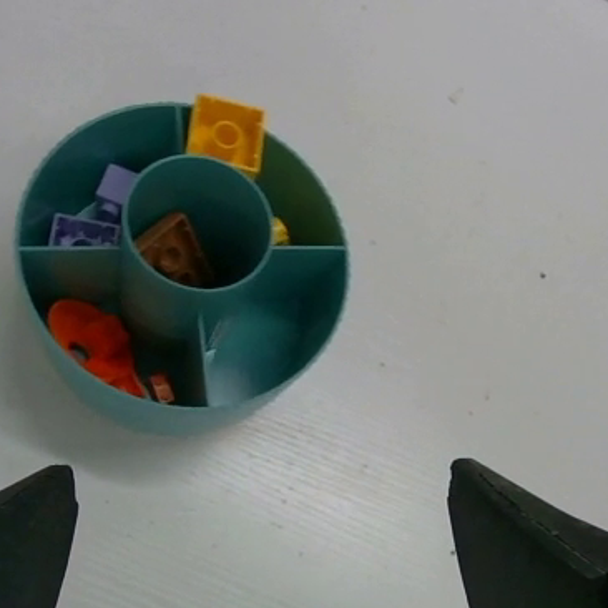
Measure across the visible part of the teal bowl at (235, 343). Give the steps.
True span: about 15.3 cm
Opposite edges: (37, 325), (329, 200)
Apparent span = sqrt((329 - 37)^2 + (325 - 200)^2) = 318 px
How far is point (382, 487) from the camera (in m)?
0.389
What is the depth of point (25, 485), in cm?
12.6
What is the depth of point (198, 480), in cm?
36.1
